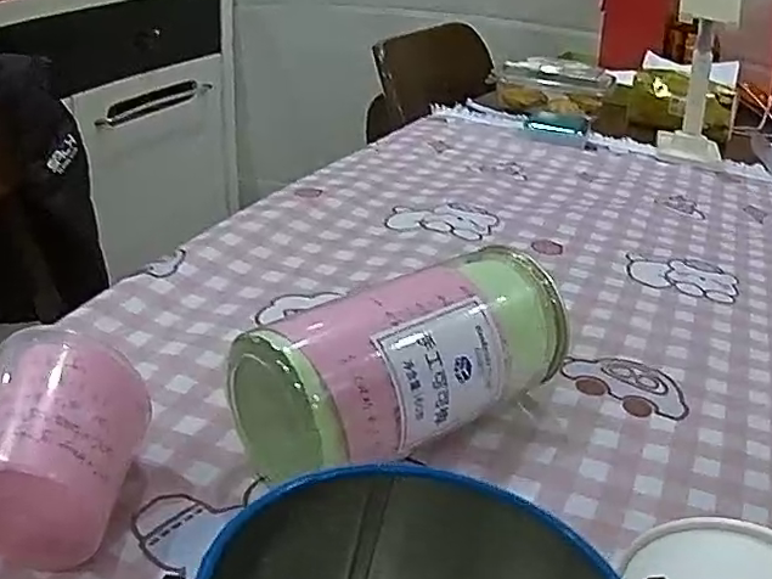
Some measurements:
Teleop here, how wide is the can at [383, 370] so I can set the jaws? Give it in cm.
6.2
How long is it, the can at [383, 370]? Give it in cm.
14.5
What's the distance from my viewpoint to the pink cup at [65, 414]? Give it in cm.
23.6
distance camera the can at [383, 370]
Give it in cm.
26.2
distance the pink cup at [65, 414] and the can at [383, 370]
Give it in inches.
4.4
